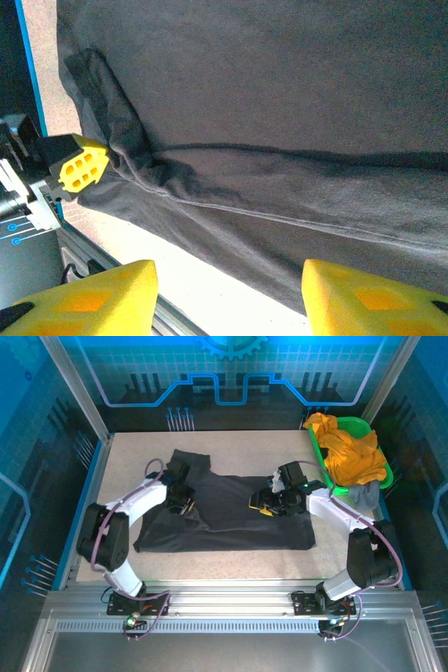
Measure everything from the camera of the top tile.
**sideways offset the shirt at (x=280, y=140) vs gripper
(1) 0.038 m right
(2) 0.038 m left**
(1)

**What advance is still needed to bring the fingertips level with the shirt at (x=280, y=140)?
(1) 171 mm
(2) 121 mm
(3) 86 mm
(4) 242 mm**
(2)

